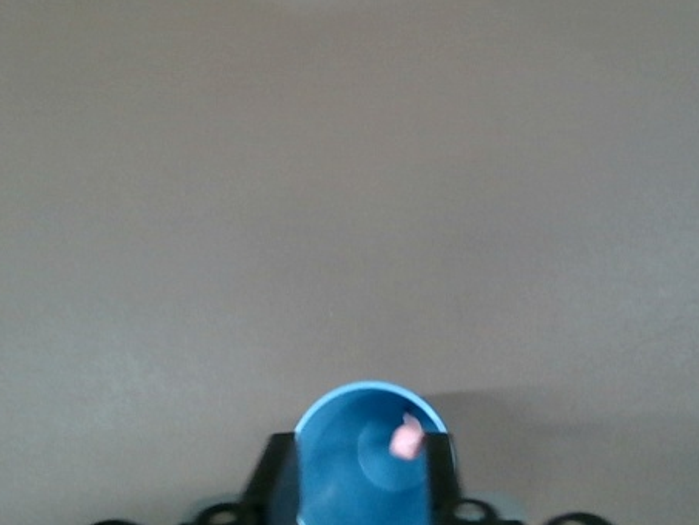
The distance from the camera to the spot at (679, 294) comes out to 34.9cm.
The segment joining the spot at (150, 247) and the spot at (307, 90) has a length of 15.6cm.
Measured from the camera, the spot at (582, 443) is 34.3cm away.
